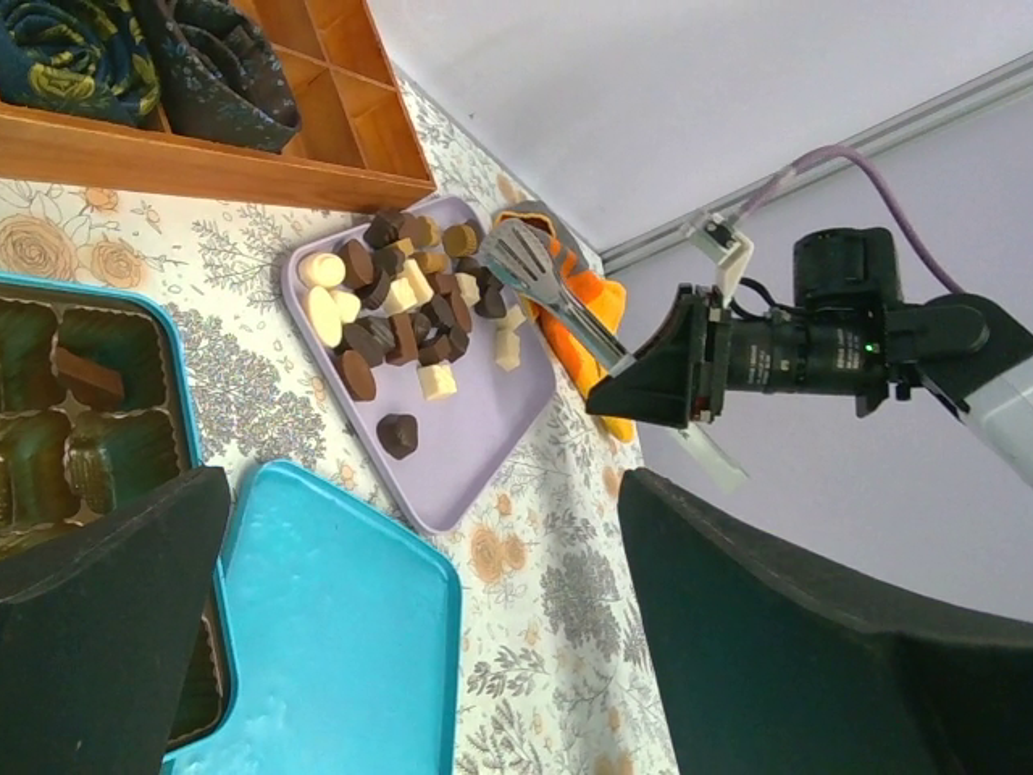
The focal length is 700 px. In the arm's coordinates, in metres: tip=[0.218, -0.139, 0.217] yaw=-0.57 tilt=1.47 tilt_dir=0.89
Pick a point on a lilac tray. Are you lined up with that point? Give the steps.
Lilac tray: at (472, 423)
Spot straight below the gripper: (13, 627)
Gap right in the image ≈ 0.299 m
Gap up in the image ≈ 0.219 m
Image right, in the arm's axes = (cos(yaw), sin(yaw)) = (cos(-0.57), sin(-0.57)) = (0.842, -0.540)
Image up, in the arm's axes = (-sin(yaw), cos(yaw)) = (0.540, 0.842)
Move = gap right × image right + gap up × image up = 0.299 × (0.842, -0.540) + 0.219 × (0.540, 0.842) = (0.370, 0.023) m
Target = tip + move = (0.218, -0.139) + (0.370, 0.023) = (0.588, -0.116) m
Distance to move = √(0.370² + 0.023²) = 0.371 m
Lined up (within 0.02 m)? 0.371 ≥ 0.02, so no
